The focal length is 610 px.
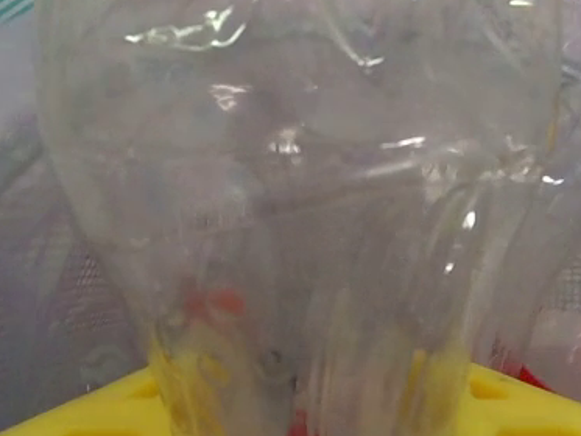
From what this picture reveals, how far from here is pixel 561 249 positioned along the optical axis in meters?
0.202

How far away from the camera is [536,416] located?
0.070 m

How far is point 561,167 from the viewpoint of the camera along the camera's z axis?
0.623ft

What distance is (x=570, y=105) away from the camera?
0.599 feet
